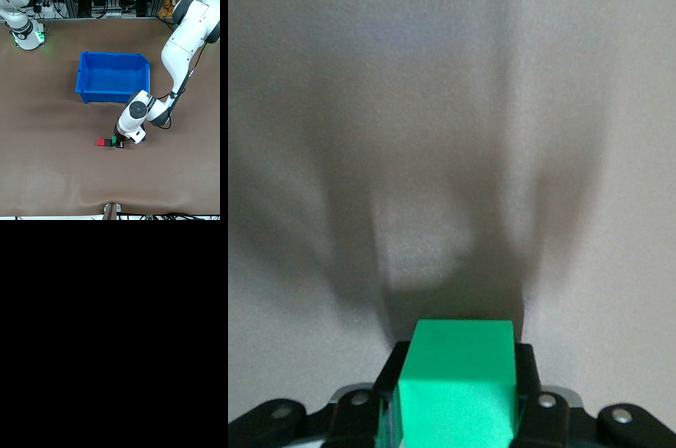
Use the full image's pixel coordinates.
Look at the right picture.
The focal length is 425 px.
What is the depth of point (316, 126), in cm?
12.8
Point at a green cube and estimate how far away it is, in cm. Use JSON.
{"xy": [458, 397], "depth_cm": 12.7}
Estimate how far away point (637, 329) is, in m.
0.171
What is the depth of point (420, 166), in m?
0.136
